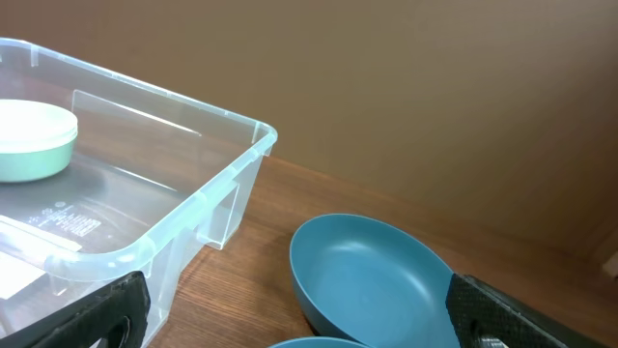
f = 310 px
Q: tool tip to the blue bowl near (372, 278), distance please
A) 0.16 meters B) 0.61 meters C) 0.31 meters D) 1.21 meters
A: C
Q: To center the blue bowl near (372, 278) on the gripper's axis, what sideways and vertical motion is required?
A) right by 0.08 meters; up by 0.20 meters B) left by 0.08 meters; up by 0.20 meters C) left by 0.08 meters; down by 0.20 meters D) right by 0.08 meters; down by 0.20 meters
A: D
